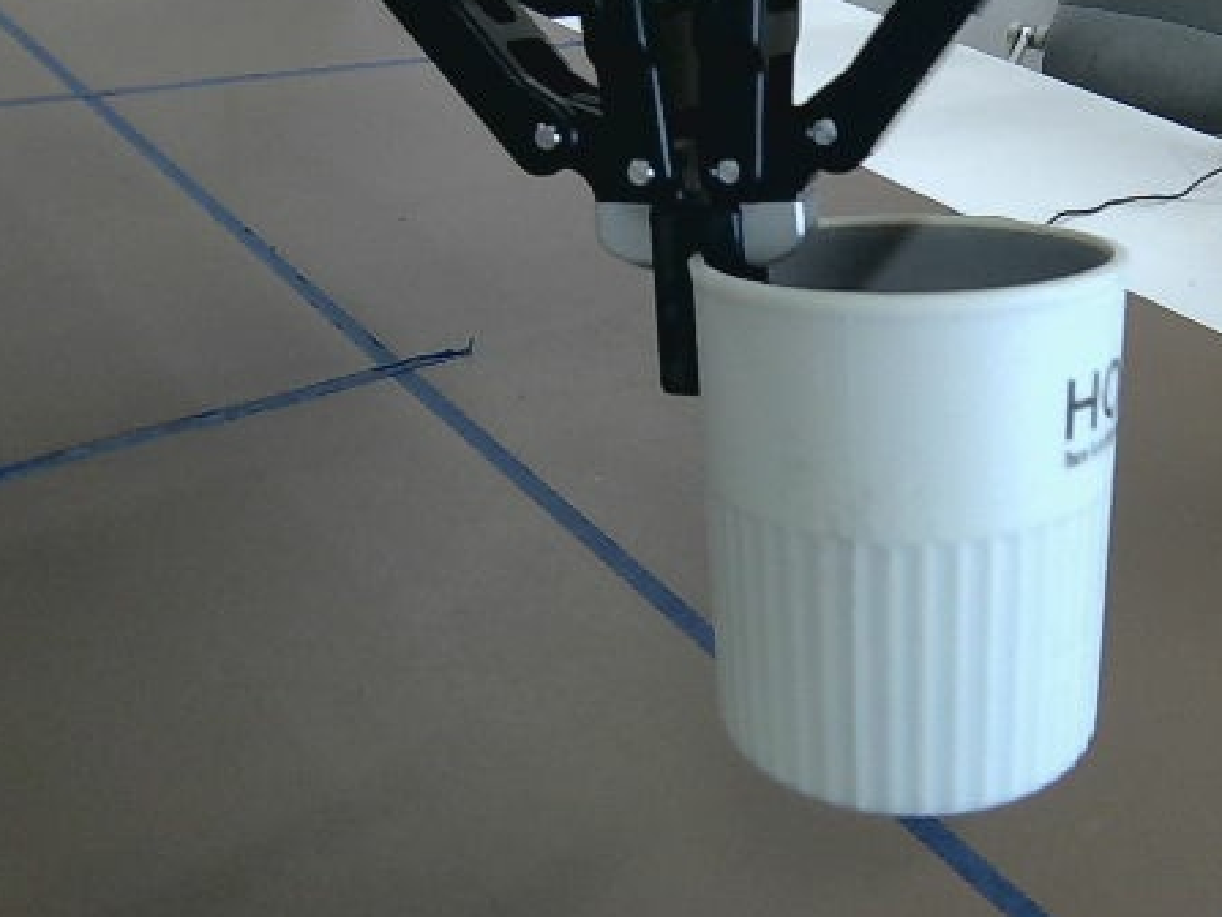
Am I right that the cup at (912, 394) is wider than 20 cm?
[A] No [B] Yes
A
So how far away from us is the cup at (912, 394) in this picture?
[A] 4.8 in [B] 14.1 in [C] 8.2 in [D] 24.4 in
C
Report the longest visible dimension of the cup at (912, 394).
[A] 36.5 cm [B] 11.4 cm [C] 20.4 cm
B
